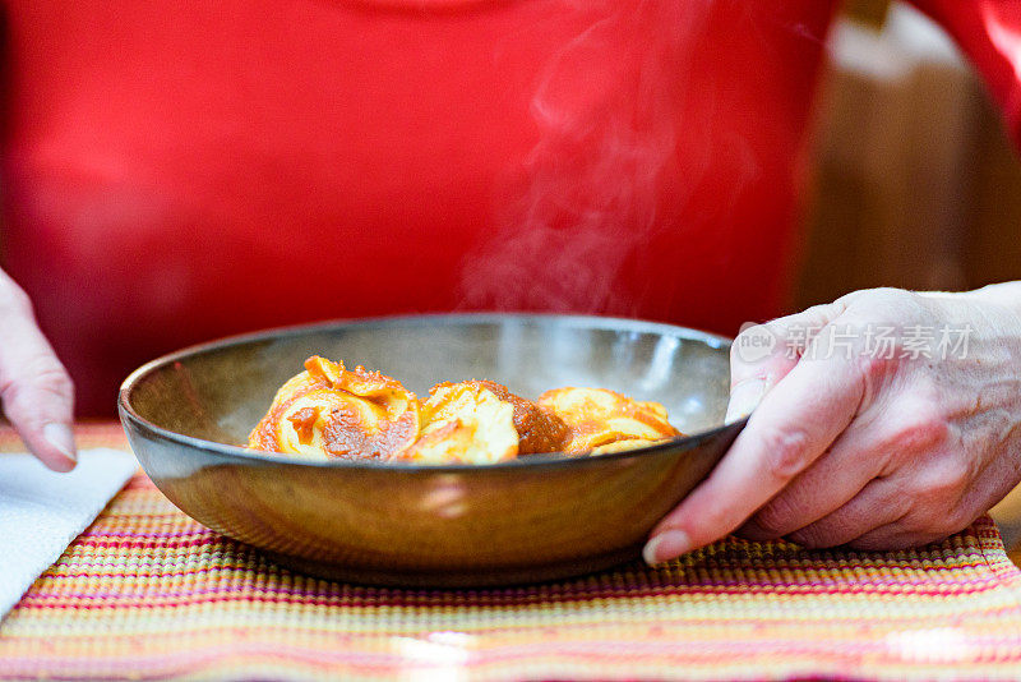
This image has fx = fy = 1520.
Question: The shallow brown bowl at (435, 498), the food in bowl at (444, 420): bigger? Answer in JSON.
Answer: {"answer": "shallow brown bowl"}

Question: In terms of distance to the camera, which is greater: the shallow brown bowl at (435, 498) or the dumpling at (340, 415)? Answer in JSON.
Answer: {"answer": "dumpling"}

